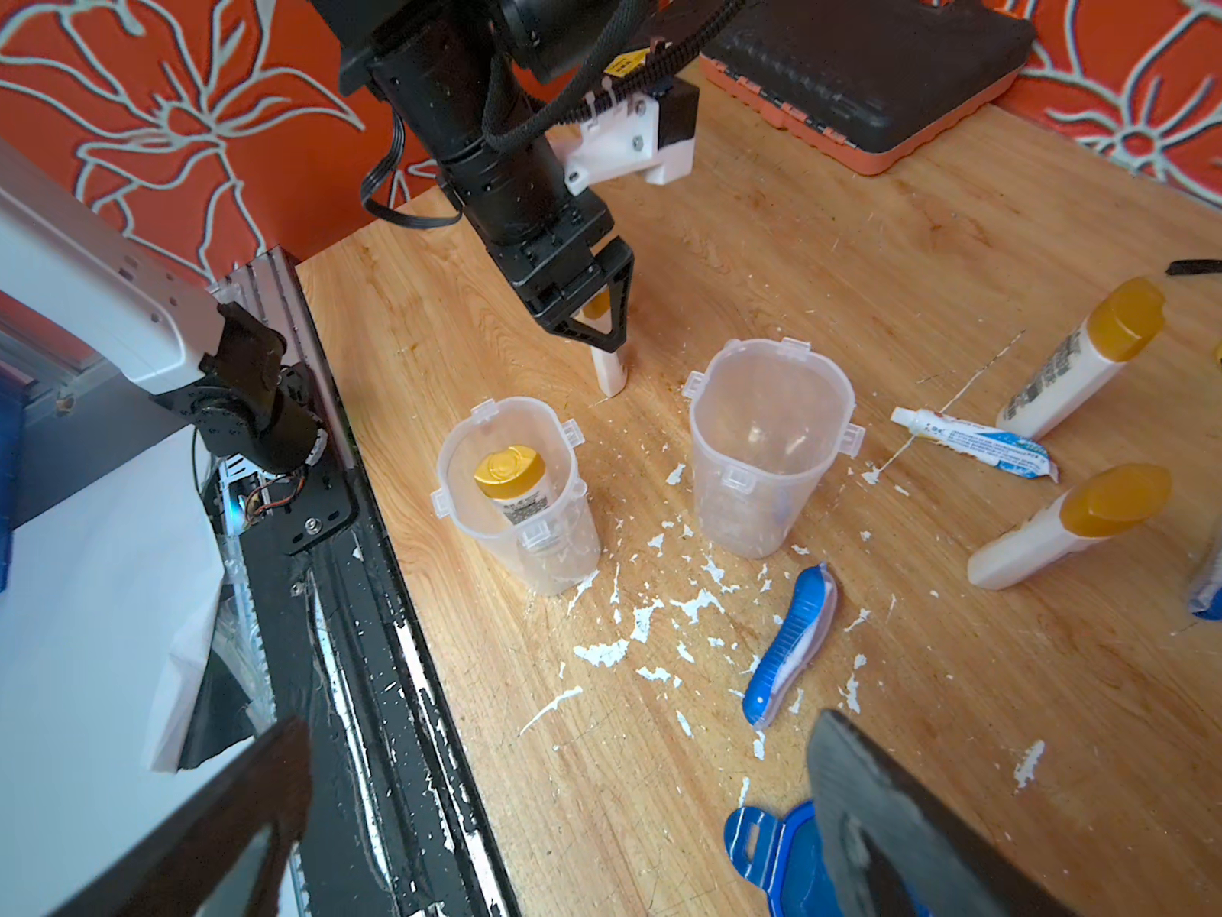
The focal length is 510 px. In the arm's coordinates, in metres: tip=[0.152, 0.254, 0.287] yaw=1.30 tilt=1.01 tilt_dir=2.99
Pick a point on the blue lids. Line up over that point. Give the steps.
Blue lids: pixel (763, 844)
Spot straight below the gripper: (647, 764)
Error right in the image ≈ 0.063 m
Error up in the image ≈ -0.036 m
Image right, in the arm's axes = (cos(yaw), sin(yaw)) = (cos(1.30), sin(1.30)) = (0.267, 0.964)
Image up, in the arm's axes = (-sin(yaw), cos(yaw)) = (-0.964, 0.267)
Move = error right * image right + error up * image up = 0.063 * (0.267, 0.964) + (-0.036) * (-0.964, 0.267) = (0.052, 0.051) m
Target = tip + move = (0.152, 0.254) + (0.052, 0.051) = (0.204, 0.305) m
Distance to move = sqrt(0.052^2 + 0.051^2) = 0.073 m
Lined up before the move (within 0.02 m)? 0.073 >= 0.02, so no
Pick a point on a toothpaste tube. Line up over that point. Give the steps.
Toothpaste tube: pixel (978, 442)
Spot straight below the gripper: (647, 764)
Error right in the image ≈ 0.245 m
Error up in the image ≈ 0.182 m
Image right, in the arm's axes = (cos(yaw), sin(yaw)) = (cos(1.30), sin(1.30)) = (0.267, 0.964)
Image up, in the arm's axes = (-sin(yaw), cos(yaw)) = (-0.964, 0.267)
Move = error right * image right + error up * image up = 0.245 * (0.267, 0.964) + 0.182 * (-0.964, 0.267) = (-0.110, 0.285) m
Target = tip + move = (0.152, 0.254) + (-0.110, 0.285) = (0.042, 0.539) m
Distance to move = sqrt((-0.110)^2 + 0.285^2) = 0.305 m
Lined up before the move (within 0.02 m)? 0.305 >= 0.02, so no
